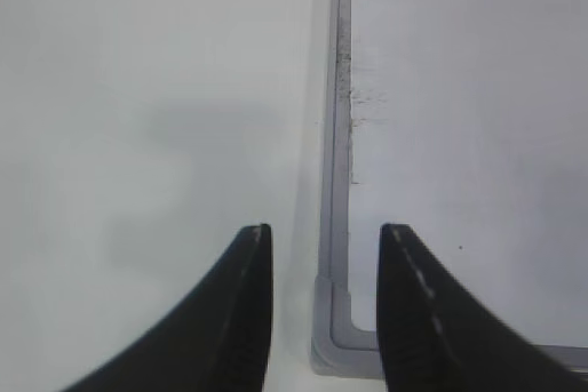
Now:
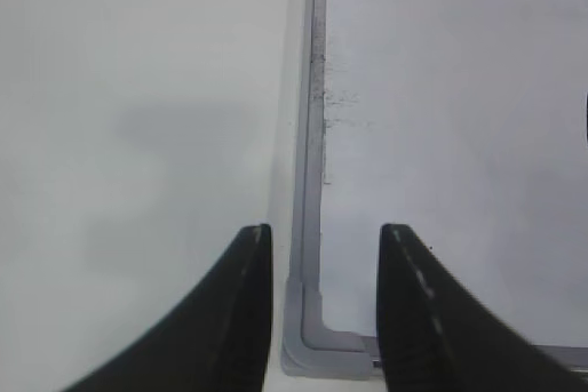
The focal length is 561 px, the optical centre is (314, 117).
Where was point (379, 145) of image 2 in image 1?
[406, 144]
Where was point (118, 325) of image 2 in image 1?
[150, 322]
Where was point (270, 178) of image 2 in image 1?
[297, 178]
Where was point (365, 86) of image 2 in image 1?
[391, 85]
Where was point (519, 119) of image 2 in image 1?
[550, 117]
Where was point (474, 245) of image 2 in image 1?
[504, 245]
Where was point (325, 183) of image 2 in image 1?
[352, 182]
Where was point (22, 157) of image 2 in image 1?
[55, 157]
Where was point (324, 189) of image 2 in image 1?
[351, 188]
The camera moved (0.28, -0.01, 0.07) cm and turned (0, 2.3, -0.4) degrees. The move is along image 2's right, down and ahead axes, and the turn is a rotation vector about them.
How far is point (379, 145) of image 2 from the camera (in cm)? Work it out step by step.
Match in image 1: (406, 144)
Lens distortion: small
With the camera's turn undone = (406, 144) rotated by (0, -2.3, 0.4) degrees = (383, 144)
Shift in x = 383 - 379 = 4 px, too small to triangulate
Depth by eye ~ 39.4 cm
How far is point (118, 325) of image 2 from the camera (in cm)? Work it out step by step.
Match in image 1: (150, 322)
Lens distortion: small
With the camera's turn undone = (150, 322) rotated by (0, -2.3, 0.4) degrees = (124, 323)
Shift in x = 124 - 118 = 6 px, too small to triangulate
Depth by eye ~ 31.4 cm
